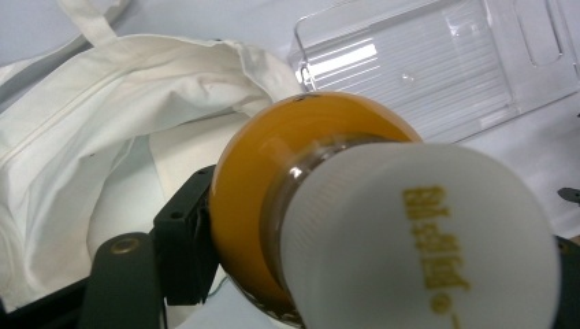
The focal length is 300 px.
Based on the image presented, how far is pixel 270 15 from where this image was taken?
32.7 centimetres

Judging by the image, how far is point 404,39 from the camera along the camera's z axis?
1.135 feet

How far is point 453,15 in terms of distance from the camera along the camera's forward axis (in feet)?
1.152

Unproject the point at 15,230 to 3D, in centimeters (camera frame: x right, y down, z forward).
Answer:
(-24.9, 6.0, 26.7)

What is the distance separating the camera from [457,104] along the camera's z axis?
1.176 feet

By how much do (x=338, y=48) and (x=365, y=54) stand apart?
0.033 m

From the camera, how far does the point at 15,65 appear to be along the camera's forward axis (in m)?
0.292

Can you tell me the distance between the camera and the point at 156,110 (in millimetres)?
235

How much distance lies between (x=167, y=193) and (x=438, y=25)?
1.206 feet

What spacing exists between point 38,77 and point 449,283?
1.283 feet

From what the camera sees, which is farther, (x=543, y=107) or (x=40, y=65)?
(x=543, y=107)

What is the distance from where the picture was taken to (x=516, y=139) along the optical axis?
37.0cm

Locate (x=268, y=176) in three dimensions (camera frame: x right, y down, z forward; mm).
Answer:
(-6, 3, 82)

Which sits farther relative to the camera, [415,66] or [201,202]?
[415,66]

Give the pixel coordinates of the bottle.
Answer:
(267,185)

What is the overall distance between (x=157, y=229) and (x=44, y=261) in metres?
0.250

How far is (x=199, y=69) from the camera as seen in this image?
26.1cm

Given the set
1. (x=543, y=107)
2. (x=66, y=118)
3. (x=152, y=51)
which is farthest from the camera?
(x=543, y=107)
